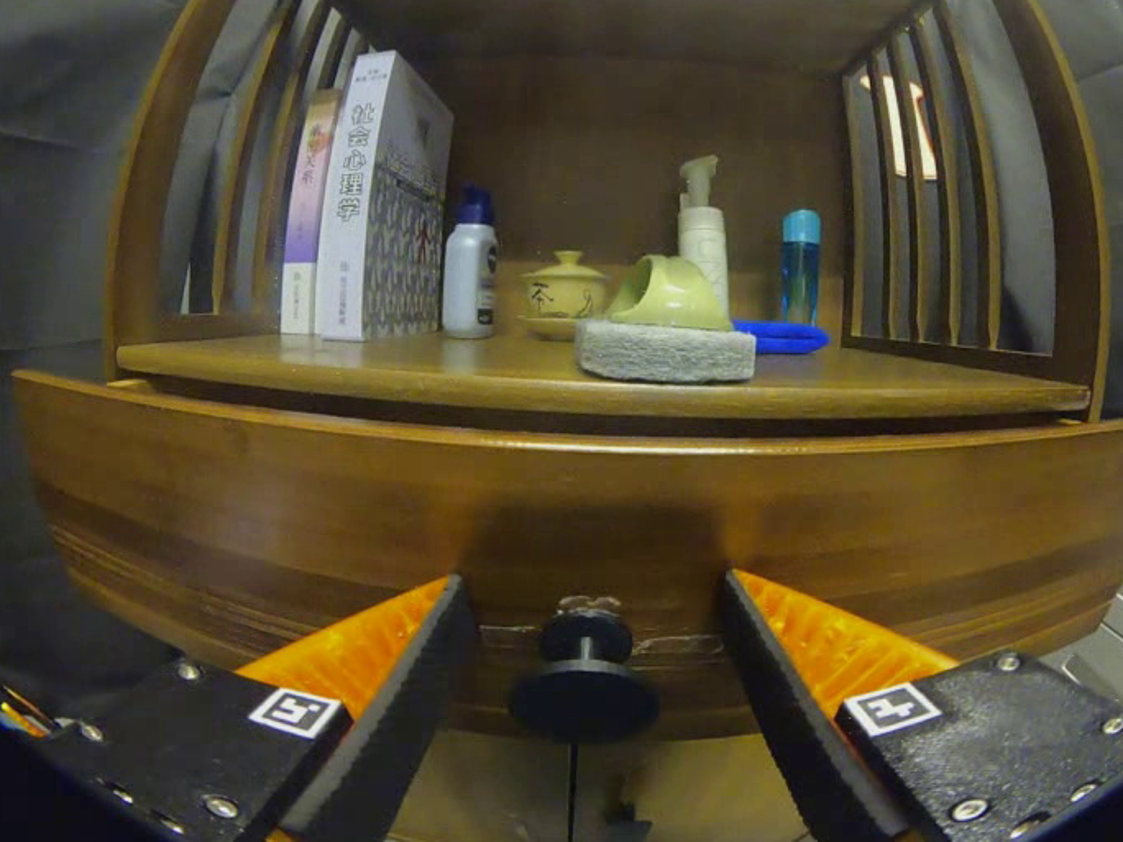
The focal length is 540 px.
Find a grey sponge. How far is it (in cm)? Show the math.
Position in the image: (626, 350)
Opposite edges: (576, 346), (754, 362)
Size in the image = √((754 − 576)² + (362 − 346)²) = 179 px
True size ≈ 7.5 cm
Distance = focal length × true size / size in the image = 540 × 7.5 / 179 = 22.6 cm
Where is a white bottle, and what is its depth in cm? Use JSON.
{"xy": [473, 243], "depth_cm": 40.1}
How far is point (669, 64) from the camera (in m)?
0.513
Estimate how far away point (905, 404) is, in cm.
19.9
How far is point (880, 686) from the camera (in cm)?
7.5
